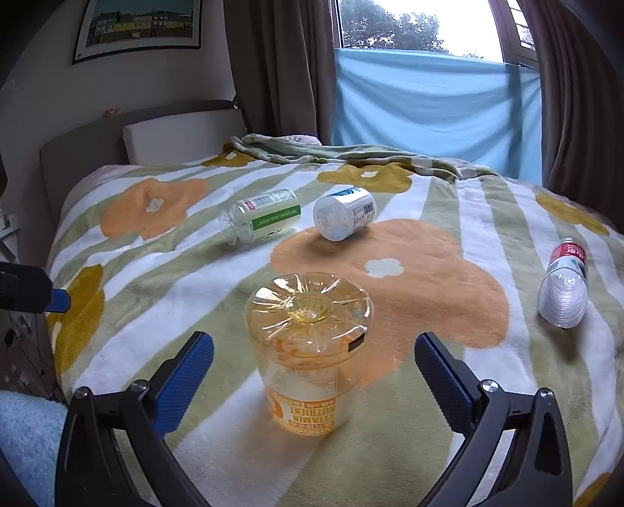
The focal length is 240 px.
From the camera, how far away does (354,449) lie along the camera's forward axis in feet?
0.318

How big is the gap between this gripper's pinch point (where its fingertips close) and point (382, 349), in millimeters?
57

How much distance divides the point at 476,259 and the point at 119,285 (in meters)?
0.431

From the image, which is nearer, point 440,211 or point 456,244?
point 456,244

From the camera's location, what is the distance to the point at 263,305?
0.104 meters

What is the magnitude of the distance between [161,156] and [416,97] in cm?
106.3

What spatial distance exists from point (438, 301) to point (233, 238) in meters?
0.246

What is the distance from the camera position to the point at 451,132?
79.9 centimetres

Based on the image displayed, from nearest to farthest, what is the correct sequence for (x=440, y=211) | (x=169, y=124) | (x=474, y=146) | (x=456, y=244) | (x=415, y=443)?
(x=415, y=443) → (x=456, y=244) → (x=440, y=211) → (x=169, y=124) → (x=474, y=146)

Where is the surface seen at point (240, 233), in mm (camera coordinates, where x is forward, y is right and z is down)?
(287, -89, -40)

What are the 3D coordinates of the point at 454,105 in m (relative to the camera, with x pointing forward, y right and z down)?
(0.733, 0.620, -0.693)

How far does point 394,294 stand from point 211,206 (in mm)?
385

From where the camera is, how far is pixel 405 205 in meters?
0.379

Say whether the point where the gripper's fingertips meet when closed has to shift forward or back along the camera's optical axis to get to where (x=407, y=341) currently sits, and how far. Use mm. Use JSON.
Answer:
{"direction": "forward", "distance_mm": 27}

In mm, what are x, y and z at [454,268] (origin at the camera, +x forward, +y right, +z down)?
(223, 152, 4)

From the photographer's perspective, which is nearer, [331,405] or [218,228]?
[331,405]

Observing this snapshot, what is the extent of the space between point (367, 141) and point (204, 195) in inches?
31.45

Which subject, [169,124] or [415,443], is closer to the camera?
[415,443]

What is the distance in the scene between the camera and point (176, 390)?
2.68 inches

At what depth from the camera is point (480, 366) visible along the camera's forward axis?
0.125m

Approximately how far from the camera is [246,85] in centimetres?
88.3

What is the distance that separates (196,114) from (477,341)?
112.5cm

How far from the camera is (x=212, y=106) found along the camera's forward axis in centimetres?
88.9

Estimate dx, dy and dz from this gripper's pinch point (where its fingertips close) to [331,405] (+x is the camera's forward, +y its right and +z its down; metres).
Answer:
(-0.032, 0.008, 0.028)

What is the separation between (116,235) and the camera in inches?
12.97

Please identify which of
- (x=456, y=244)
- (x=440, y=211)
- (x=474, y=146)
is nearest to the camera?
(x=456, y=244)

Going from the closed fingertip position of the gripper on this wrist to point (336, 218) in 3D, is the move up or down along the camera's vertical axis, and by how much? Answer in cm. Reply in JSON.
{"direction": "up", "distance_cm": 8.9}
